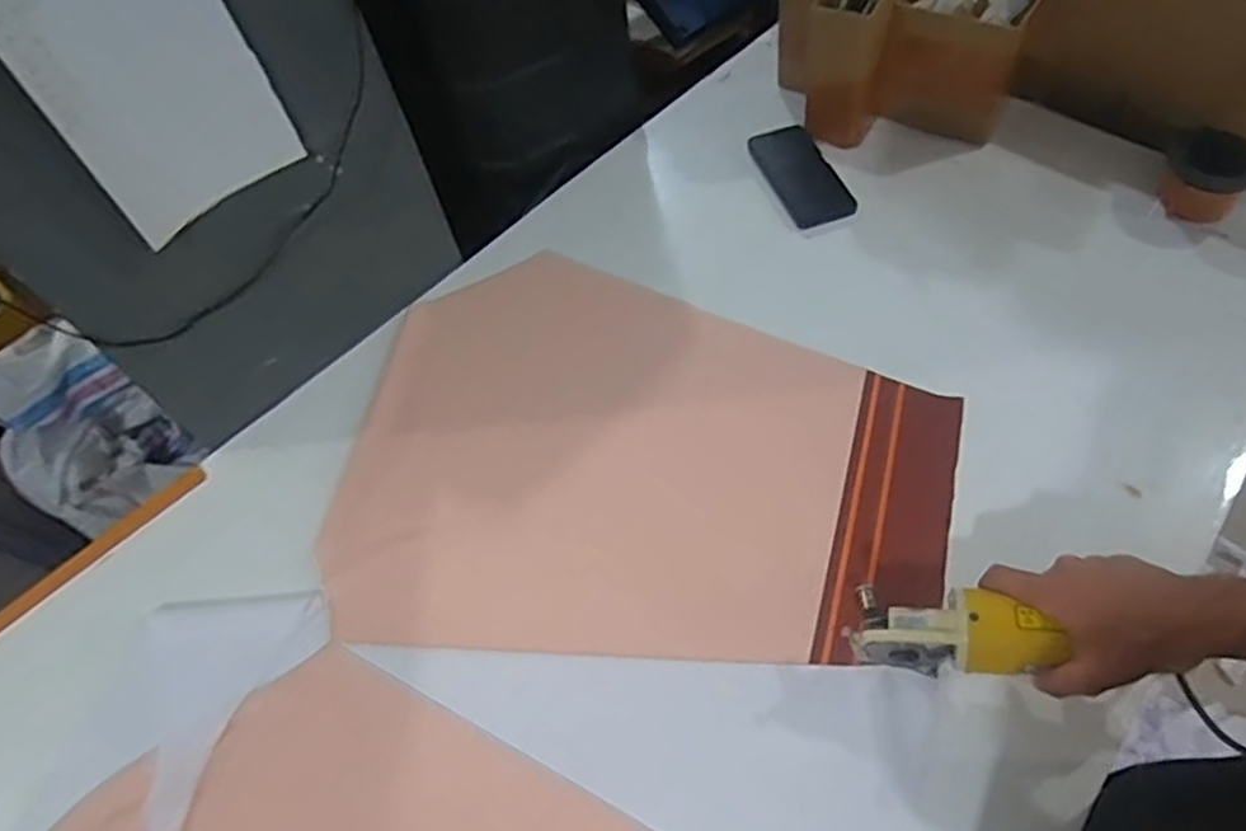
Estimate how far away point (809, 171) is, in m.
0.95
